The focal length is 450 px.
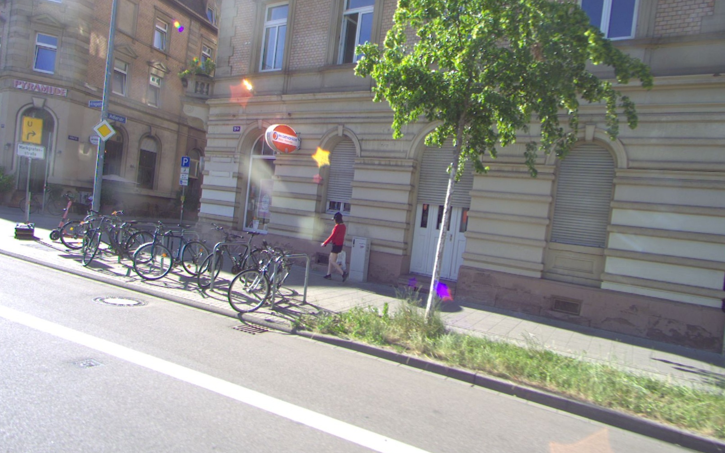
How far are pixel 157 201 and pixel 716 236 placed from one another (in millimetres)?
28939

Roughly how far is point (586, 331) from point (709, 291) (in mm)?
2067

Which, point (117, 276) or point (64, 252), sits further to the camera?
point (64, 252)

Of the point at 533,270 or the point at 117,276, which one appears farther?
the point at 533,270

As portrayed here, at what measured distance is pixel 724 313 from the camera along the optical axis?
7.44m

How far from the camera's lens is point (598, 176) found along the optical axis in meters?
8.94

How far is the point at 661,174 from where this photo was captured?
8.04 m

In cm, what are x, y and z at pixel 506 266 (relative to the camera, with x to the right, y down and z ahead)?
(303, 81, 941)

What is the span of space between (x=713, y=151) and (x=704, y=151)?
121 millimetres

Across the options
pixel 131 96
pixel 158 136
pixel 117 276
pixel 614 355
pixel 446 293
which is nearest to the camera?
pixel 614 355

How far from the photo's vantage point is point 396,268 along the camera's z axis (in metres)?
10.6

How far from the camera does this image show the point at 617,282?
831 cm

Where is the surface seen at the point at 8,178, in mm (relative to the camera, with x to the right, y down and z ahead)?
(-17332, -2262, 21911)

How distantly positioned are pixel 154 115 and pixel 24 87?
22.2 ft

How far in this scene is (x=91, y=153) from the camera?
969 inches

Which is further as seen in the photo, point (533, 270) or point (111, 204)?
point (111, 204)

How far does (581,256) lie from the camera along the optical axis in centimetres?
888

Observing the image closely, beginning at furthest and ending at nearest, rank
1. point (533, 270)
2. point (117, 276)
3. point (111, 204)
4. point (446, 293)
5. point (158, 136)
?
point (158, 136), point (111, 204), point (446, 293), point (533, 270), point (117, 276)

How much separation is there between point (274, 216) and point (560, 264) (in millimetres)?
7671

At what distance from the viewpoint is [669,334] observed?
7.77 meters

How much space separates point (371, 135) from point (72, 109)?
19833 millimetres

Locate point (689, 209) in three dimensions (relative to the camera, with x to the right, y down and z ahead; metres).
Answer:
(5.70, -0.29, 7.79)

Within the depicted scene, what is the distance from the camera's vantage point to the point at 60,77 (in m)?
22.9
